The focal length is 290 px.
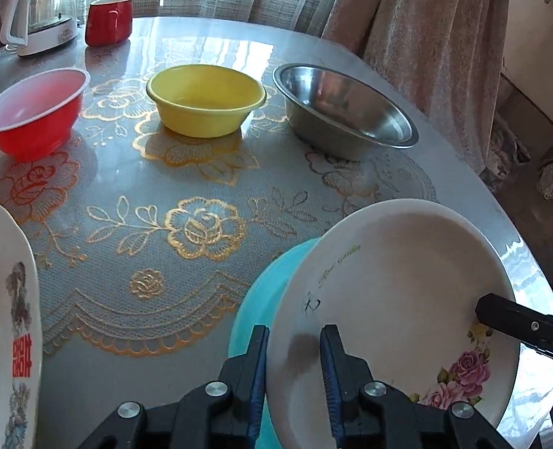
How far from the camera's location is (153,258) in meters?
0.17

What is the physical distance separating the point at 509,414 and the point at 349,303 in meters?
0.24

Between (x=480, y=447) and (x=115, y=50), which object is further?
(x=115, y=50)

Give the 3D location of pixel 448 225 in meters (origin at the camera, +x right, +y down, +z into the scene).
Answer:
(0.087, -0.002, 0.129)

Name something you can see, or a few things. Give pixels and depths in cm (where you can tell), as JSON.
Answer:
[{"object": "red bowl", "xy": [34, 112]}, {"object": "rose plate", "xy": [396, 304], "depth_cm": 13.2}, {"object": "desk", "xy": [212, 182], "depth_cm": 22.9}]

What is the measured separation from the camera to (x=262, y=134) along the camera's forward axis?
293 mm

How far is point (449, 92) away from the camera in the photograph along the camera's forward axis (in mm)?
960

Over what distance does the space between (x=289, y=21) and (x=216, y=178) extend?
3.154ft

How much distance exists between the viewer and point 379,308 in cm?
13.0

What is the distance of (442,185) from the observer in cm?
35.4

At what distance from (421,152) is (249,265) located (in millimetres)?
345

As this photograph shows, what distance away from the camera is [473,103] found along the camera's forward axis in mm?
1028

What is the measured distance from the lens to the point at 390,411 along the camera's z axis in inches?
2.32

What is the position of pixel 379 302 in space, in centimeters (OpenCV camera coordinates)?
(5.0, 3.7, 13.0)

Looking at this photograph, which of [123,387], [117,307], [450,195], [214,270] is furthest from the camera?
[450,195]

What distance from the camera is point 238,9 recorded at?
2.639ft

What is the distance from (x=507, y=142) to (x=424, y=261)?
6.918ft

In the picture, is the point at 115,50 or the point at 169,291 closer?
the point at 169,291
